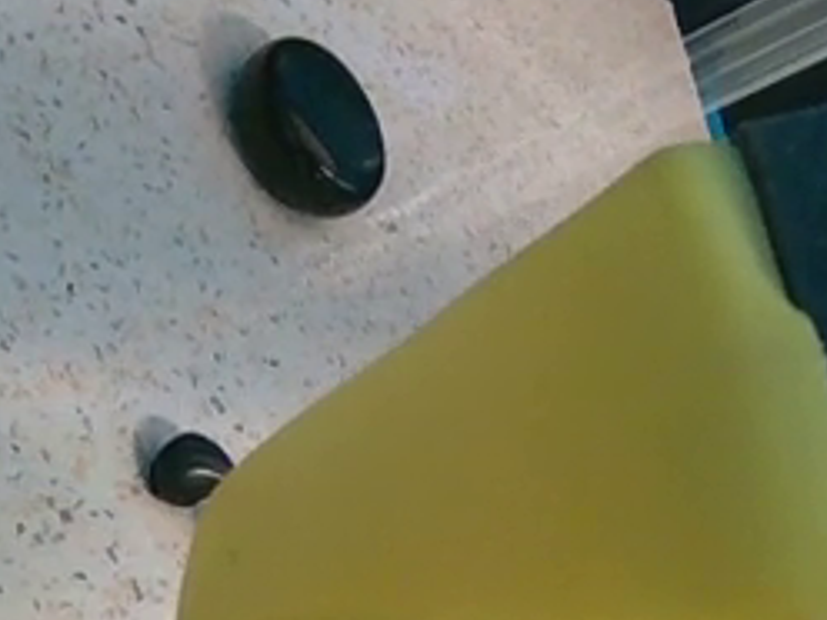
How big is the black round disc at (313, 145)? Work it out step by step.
Real size ≈ 4.7 cm
Opposite edges: (264, 48), (348, 215)
Size in pixels = √((348 - 264)² + (215 - 48)²) = 187 px
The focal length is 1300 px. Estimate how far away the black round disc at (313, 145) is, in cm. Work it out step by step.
Depth = focal length · real size / size in pixels = 1300 · 4.7 / 187 = 32.7 cm
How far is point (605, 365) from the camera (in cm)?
5.9
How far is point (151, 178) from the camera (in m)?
0.301
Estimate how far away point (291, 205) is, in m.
0.343
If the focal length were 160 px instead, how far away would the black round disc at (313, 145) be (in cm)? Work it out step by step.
Depth = focal length · real size / size in pixels = 160 · 4.7 / 187 = 4.0 cm
